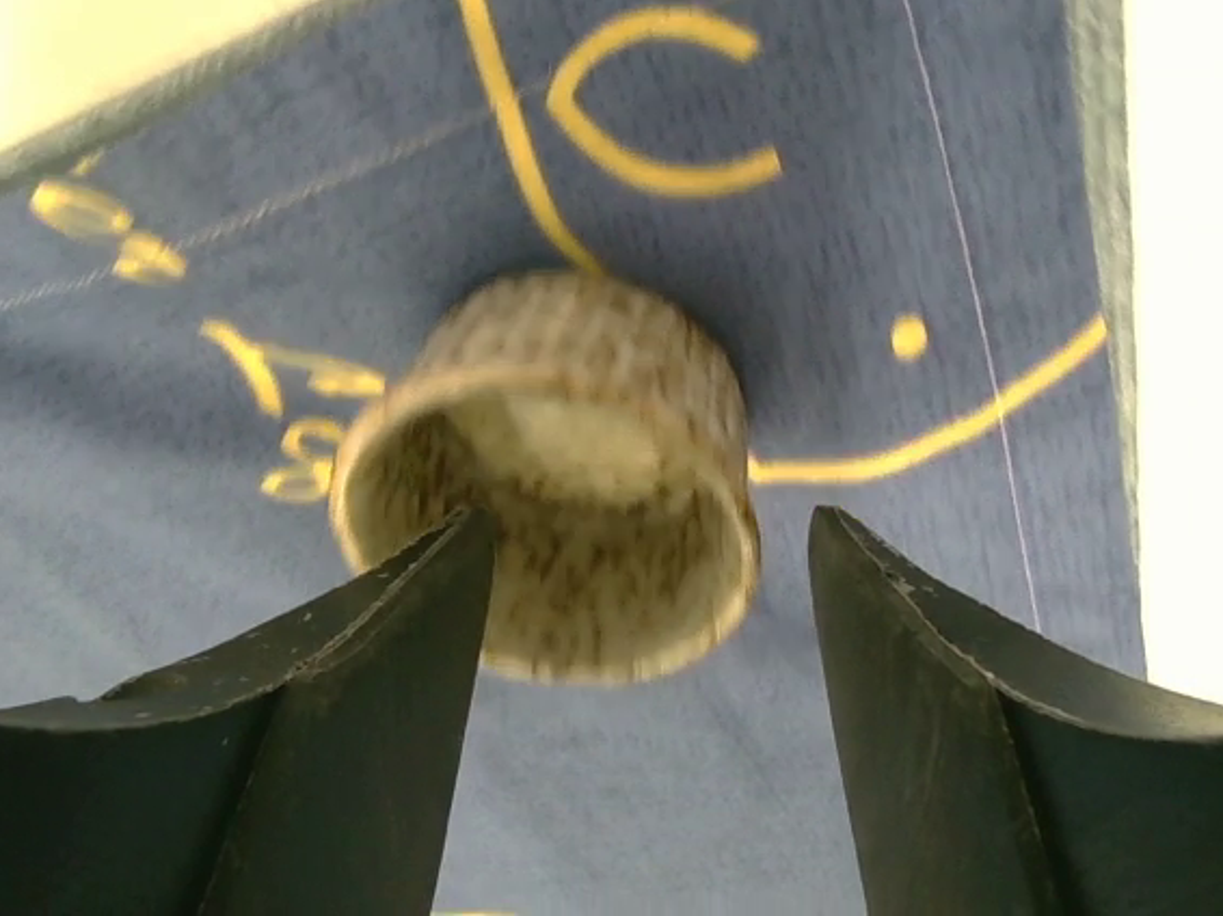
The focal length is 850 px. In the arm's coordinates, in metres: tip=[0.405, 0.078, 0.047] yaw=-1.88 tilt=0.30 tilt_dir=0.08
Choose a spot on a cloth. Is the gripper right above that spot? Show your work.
Cloth: at (796, 104)
Where the gripper would land: (662, 451)
Offset right in the image ≈ 0.020 m
Offset up in the image ≈ 0.066 m
Image right, in the arm's axes = (cos(yaw), sin(yaw)) = (cos(-1.88), sin(-1.88)) = (-0.304, -0.953)
Image up, in the arm's axes = (-sin(yaw), cos(yaw)) = (0.953, -0.304)
Move = offset right × image right + offset up × image up = 0.020 × (-0.304, -0.953) + 0.066 × (0.953, -0.304) = (0.057, -0.039) m
New position = tip + move = (0.405, 0.078) + (0.057, -0.039) = (0.462, 0.039) m
Length of the move = √(0.057² + (-0.039)²) = 0.069 m
Lined up (within 0.02 m)? 0.069 ≥ 0.02, so no
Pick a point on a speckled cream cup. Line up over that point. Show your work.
Speckled cream cup: at (649, 558)
Where the gripper would land: (662, 451)
Offset right in the image ≈ -0.001 m
Offset up in the image ≈ -0.018 m
Image right, in the arm's axes = (cos(yaw), sin(yaw)) = (cos(-1.88), sin(-1.88)) = (-0.304, -0.953)
Image up, in the arm's axes = (-sin(yaw), cos(yaw)) = (0.953, -0.304)
Move = offset right × image right + offset up × image up = -0.001 × (-0.304, -0.953) + (-0.018) × (0.953, -0.304) = (-0.017, 0.006) m
New position = tip + move = (0.405, 0.078) + (-0.017, 0.006) = (0.388, 0.084) m
Length of the move = √((-0.017)² + 0.006²) = 0.018 m
Lined up to begin with (within 0.02 m)? 0.018 < 0.02, so yes
